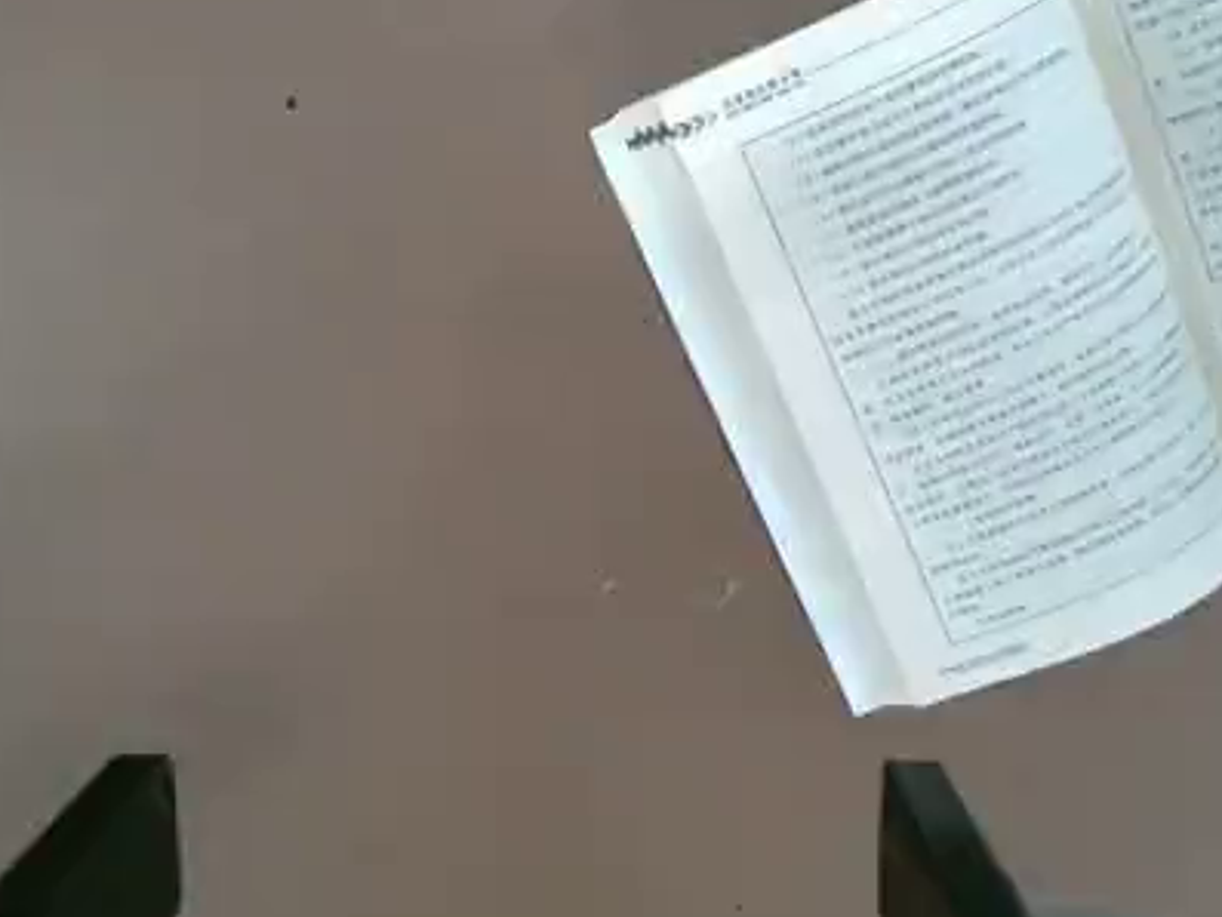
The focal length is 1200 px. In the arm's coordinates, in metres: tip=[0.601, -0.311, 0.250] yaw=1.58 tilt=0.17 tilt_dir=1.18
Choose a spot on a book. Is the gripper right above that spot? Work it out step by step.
Book: pixel (1152, 232)
Where the gripper would land: (467, 398)
Error right in the image ≈ 0.231 m
Error up in the image ≈ 0.053 m
Image right, in the arm's axes = (cos(yaw), sin(yaw)) = (cos(1.58), sin(1.58)) = (-0.009, 1.000)
Image up, in the arm's axes = (-sin(yaw), cos(yaw)) = (-1.000, -0.009)
Move = error right × image right + error up × image up = 0.231 × (-0.009, 1.000) + 0.053 × (-1.000, -0.009) = (-0.055, 0.231) m
New position = tip + move = (0.601, -0.311) + (-0.055, 0.231) = (0.546, -0.080) m
Distance to move = √((-0.055)² + 0.231²) = 0.237 m
Lined up (within 0.02 m)? 0.237 ≥ 0.02, so no
